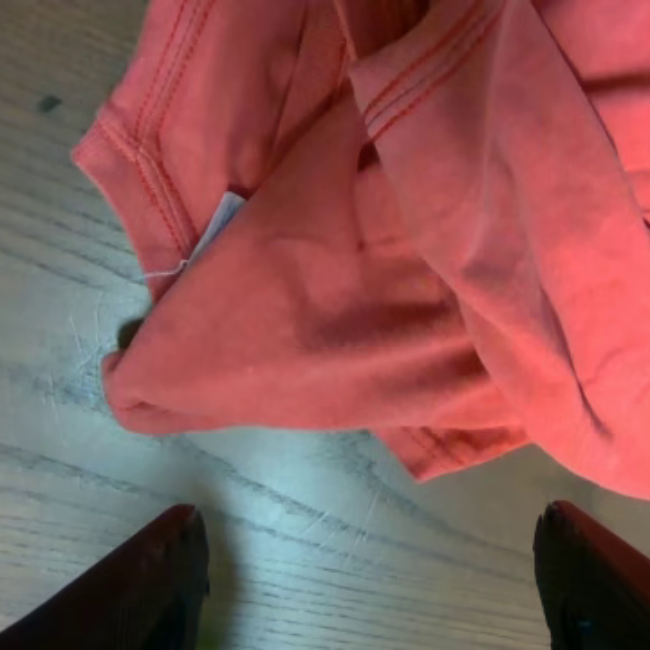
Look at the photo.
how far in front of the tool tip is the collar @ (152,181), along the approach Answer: ~0.123 m
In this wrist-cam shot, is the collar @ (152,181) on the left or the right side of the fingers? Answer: left
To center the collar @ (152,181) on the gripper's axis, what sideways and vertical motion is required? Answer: left by 0.072 m and up by 0.030 m
